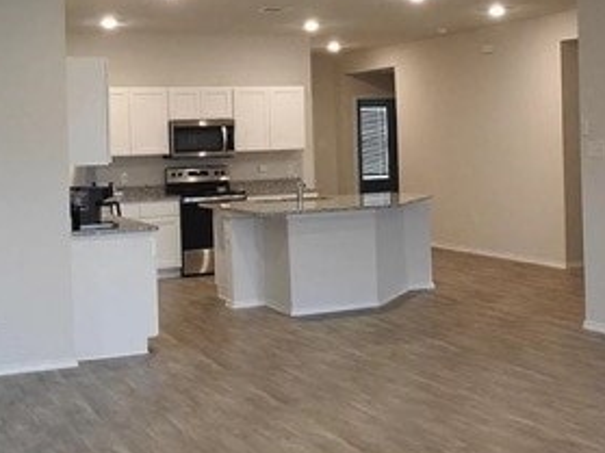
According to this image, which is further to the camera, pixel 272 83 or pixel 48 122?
pixel 272 83

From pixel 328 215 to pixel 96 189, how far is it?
1.86 metres

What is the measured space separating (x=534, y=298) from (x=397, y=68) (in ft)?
16.7

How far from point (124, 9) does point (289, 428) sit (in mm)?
4781

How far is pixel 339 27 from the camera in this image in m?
9.94

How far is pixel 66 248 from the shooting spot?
5.99 metres

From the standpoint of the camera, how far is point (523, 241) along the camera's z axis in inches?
403

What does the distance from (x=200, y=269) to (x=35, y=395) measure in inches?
180

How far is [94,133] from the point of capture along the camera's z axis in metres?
6.26

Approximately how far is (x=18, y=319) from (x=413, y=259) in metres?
3.95

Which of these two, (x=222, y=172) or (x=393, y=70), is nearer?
(x=222, y=172)

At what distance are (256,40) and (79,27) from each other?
2.04m

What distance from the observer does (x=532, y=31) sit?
979 cm

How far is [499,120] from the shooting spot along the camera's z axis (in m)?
10.4

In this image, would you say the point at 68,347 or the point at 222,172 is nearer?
the point at 68,347

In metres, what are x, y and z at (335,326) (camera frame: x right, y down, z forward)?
(0.25, 0.75, 7.20)

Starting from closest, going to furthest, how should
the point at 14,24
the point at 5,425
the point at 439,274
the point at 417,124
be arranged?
the point at 5,425 → the point at 14,24 → the point at 439,274 → the point at 417,124

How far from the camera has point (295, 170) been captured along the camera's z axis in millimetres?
10949

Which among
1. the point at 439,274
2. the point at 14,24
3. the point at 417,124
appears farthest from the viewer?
the point at 417,124

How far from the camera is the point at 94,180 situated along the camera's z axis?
9886 mm

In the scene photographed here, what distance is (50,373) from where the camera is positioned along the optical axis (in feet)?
19.4

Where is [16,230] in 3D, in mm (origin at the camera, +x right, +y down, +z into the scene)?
(-1788, 22, 5843)

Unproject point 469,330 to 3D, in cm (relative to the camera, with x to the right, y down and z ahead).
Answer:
(122, 75, 692)
